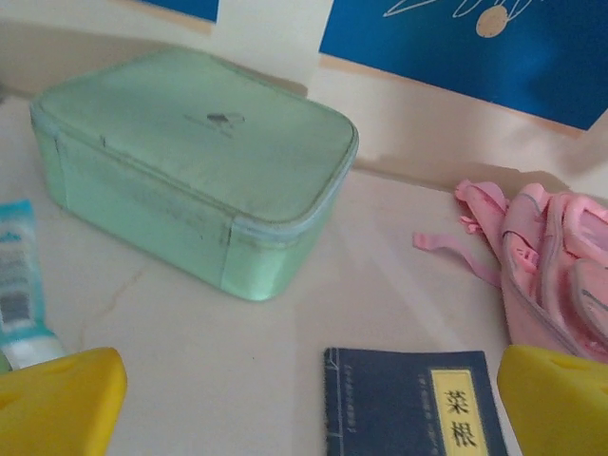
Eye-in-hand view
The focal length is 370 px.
### what is distance of the blue book at (x=408, y=404) to the camera
Options: 48.8 centimetres | 28.2 centimetres
28.2 centimetres

### Let me check the distance from the point at (x=512, y=94) to the blue book at (x=408, y=404).
Options: 67.4 centimetres | 43.6 centimetres | 104.0 centimetres
43.6 centimetres

### Between the point at (x=72, y=211) and the point at (x=36, y=52), which is at greater depth?
Options: the point at (x=72, y=211) | the point at (x=36, y=52)
the point at (x=36, y=52)

### Distance from camera: which is greater, the point at (x=249, y=320) or the point at (x=396, y=106)?
Options: the point at (x=396, y=106) | the point at (x=249, y=320)
the point at (x=396, y=106)

### Distance of the point at (x=512, y=94) from the lens?
Options: 50.4 centimetres | 12.9 centimetres | 32.0 centimetres | 20.3 centimetres
50.4 centimetres

### How far apart are the point at (x=213, y=333) and the point at (x=249, y=320) in real space, point to point?
Options: 4.7 centimetres | 3.2 centimetres
3.2 centimetres

### Which is at less depth: the point at (x=262, y=27) or the point at (x=213, y=333)?
Options: the point at (x=262, y=27) | the point at (x=213, y=333)
the point at (x=213, y=333)

